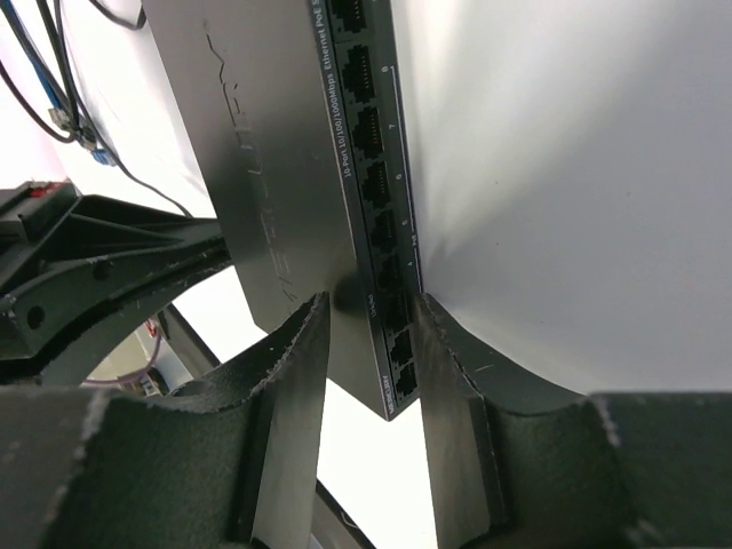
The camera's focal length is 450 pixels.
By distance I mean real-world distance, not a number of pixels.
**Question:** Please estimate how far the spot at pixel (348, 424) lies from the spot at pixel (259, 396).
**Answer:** ~176mm

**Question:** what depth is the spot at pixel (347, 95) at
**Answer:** ~110mm

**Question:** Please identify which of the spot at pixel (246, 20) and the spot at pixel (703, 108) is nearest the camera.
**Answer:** the spot at pixel (703, 108)

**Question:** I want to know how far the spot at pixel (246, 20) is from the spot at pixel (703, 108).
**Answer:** ~107mm

